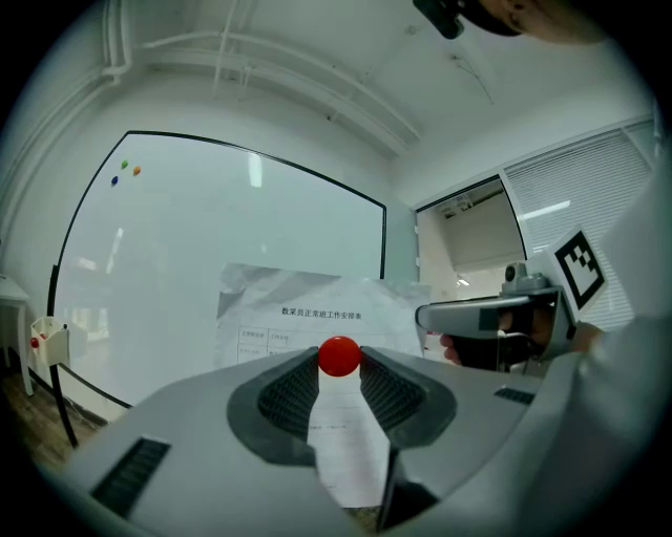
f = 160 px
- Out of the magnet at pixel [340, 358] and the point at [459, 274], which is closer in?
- Going with the magnet at pixel [340, 358].
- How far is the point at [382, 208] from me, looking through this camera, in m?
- Roughly 0.647 m.
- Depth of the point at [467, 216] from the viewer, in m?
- 2.456 m or so.
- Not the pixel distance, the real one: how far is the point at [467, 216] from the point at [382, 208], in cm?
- Somewhere around 303.0 cm.
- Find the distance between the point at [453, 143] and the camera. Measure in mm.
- Roughly 1128 mm.
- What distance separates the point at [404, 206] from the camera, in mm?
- 1395 mm.
